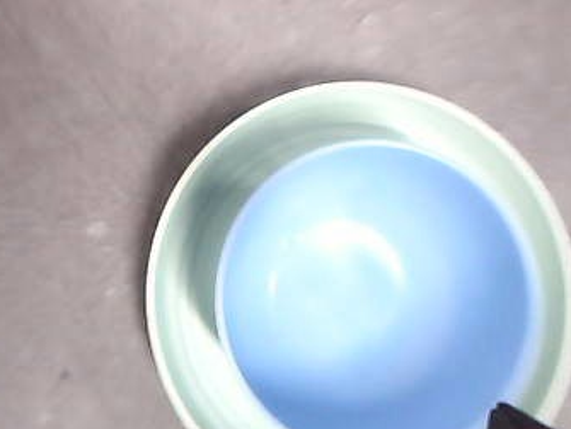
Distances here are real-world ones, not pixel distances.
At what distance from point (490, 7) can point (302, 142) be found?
0.125 meters

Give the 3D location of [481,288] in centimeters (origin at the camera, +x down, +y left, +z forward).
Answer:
(3.3, -8.7, 35.4)

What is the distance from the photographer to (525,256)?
0.339m

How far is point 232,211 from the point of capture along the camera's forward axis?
36.7 centimetres

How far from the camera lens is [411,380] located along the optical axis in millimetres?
358

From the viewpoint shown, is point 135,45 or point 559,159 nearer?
point 135,45

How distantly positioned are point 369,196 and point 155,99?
11.2 cm

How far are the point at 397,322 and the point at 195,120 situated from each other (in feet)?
0.453

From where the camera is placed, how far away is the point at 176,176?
369 mm

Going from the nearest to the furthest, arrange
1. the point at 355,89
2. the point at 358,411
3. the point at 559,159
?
the point at 358,411, the point at 355,89, the point at 559,159

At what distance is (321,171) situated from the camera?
34.3cm

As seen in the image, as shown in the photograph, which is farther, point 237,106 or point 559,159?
point 559,159

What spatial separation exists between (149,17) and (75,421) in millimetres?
195

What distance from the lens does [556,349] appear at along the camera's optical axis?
1.245 feet

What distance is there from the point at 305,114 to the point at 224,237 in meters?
0.070

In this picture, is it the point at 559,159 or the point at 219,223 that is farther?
the point at 559,159

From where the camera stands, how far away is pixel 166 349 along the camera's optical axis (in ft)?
1.095

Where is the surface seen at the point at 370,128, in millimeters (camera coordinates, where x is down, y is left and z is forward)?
(-41, -41, 381)

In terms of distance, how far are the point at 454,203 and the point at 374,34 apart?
0.343 feet

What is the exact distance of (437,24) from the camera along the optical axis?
0.411 meters

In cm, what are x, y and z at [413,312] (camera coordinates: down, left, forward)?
(4.7, -6.0, 37.4)

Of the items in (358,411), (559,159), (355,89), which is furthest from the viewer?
(559,159)

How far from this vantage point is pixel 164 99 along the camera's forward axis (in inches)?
14.68
